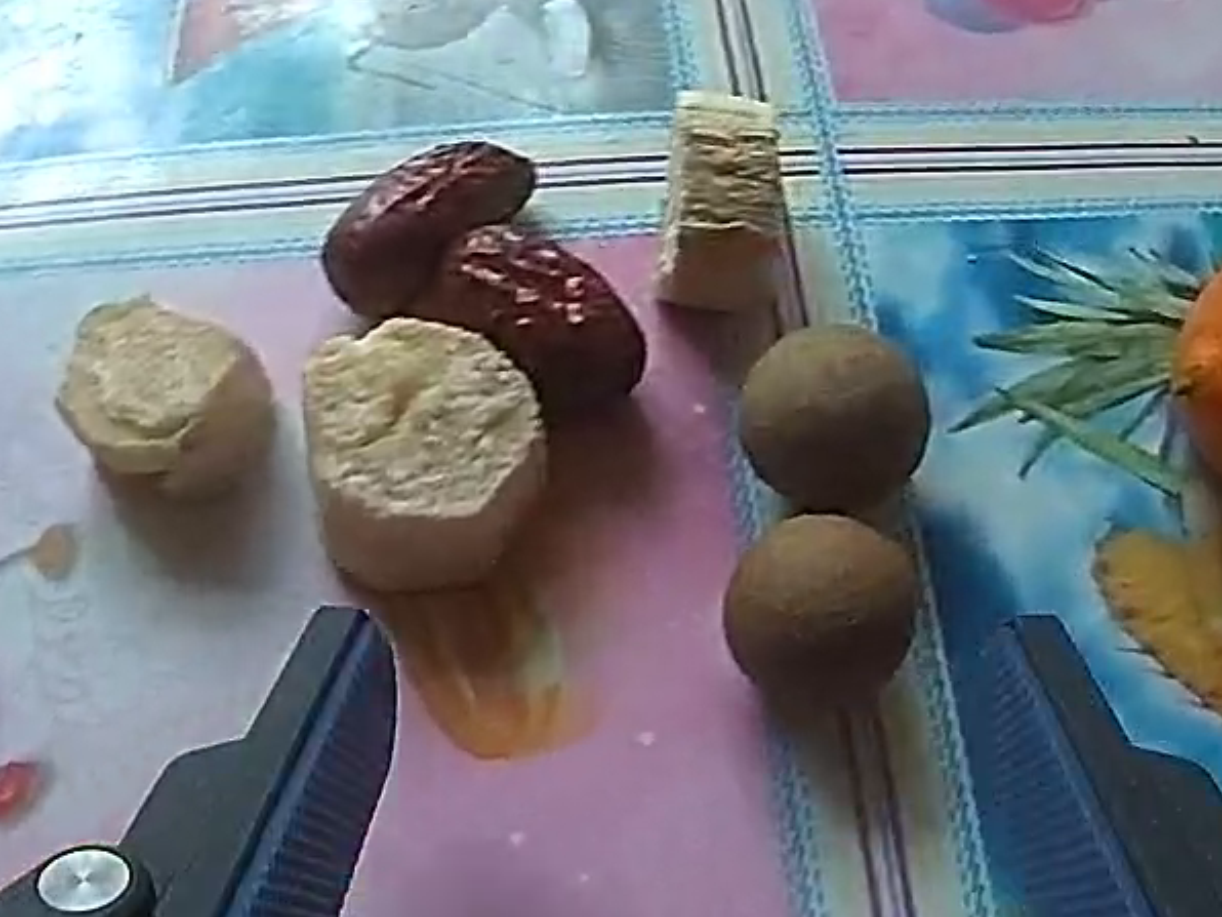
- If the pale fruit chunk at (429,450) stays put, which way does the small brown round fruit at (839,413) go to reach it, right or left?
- Left
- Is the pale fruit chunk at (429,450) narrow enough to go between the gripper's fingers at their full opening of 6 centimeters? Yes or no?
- Yes
